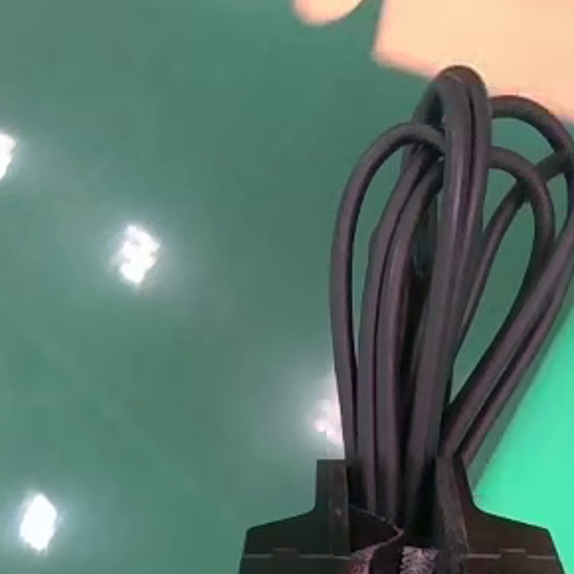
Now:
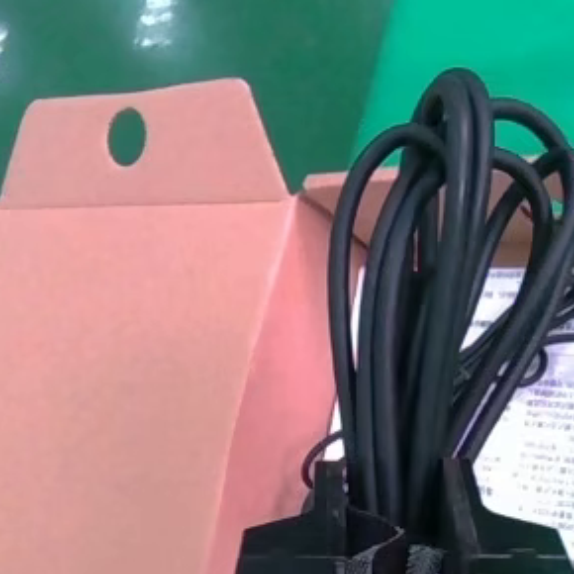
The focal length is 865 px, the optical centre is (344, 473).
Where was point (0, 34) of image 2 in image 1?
out of view
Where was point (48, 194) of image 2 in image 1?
out of view
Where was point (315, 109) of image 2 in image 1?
out of view
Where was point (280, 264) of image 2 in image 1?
out of view
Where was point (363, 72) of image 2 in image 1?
out of view
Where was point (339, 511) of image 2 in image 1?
on the gripper
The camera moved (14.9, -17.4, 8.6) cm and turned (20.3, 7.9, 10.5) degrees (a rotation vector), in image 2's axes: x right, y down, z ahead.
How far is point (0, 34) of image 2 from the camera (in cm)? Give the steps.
In image 1: out of view, so can't triangulate
Depth by eye ≈ 48.1 cm
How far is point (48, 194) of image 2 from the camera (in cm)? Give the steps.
In image 1: out of view, so can't triangulate
Depth by eye ≈ 39.7 cm
